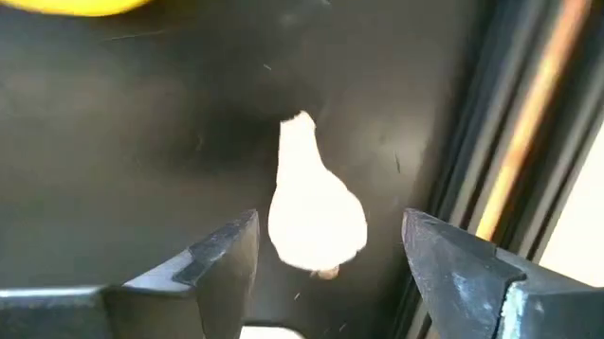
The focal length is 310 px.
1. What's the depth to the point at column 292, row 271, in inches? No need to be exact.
7 in.
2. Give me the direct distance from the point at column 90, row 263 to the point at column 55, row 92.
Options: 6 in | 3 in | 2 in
3 in
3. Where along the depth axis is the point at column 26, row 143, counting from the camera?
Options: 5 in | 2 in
5 in
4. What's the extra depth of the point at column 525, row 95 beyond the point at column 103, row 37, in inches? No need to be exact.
1 in.
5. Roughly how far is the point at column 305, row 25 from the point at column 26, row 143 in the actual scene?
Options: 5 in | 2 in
5 in
